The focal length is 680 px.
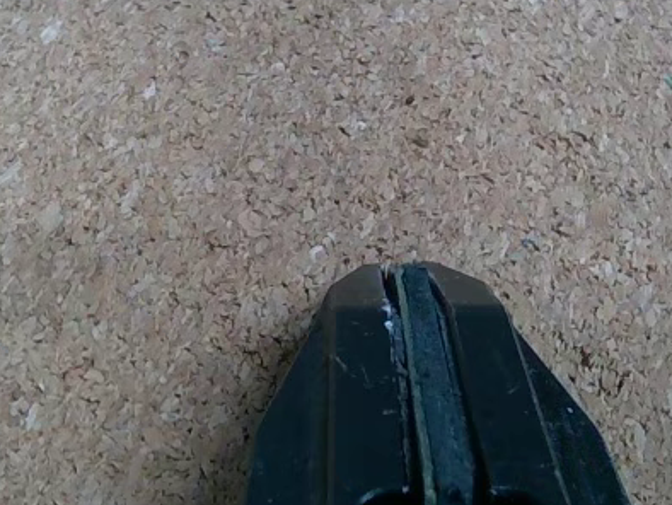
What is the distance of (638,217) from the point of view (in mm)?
110

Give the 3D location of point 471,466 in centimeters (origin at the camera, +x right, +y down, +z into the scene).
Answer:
(1.2, 2.0, 6.1)

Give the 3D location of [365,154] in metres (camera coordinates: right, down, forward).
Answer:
(0.005, -0.017, 0.114)

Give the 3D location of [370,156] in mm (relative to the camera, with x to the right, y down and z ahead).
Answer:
(6, -16, 114)

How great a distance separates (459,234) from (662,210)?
0.035 meters

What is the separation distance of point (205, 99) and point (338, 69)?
0.080 ft

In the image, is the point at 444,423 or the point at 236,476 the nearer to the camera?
the point at 444,423

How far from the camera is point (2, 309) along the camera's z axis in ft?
0.340

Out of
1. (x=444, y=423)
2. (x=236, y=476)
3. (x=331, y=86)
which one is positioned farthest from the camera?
(x=331, y=86)

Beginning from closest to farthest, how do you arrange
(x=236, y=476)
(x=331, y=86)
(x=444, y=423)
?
1. (x=444, y=423)
2. (x=236, y=476)
3. (x=331, y=86)

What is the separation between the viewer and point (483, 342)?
0.240ft

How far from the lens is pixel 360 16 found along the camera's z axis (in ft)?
0.411

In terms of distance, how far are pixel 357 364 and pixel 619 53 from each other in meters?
0.088

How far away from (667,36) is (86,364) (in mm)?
118

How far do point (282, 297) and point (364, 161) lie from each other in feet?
0.091

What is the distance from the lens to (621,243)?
0.109m

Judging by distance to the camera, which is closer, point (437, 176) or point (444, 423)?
point (444, 423)

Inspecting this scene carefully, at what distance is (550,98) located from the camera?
0.391ft

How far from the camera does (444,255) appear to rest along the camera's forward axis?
10.7cm

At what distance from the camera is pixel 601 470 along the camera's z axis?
62 mm

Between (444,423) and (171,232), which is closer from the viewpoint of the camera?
(444,423)

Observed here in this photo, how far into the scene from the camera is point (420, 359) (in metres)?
0.072
